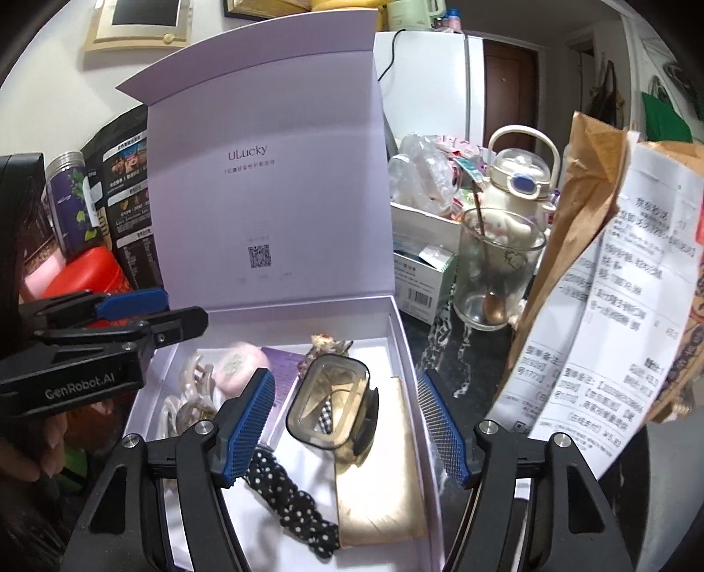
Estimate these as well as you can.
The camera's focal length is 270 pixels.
measured depth of point (393, 526) (meters) ... 0.103
point (258, 474) camera depth (meters) ... 0.153
distance from camera to point (336, 113) (meters) ... 0.178
viewer distance to point (229, 320) (meters) ... 0.243
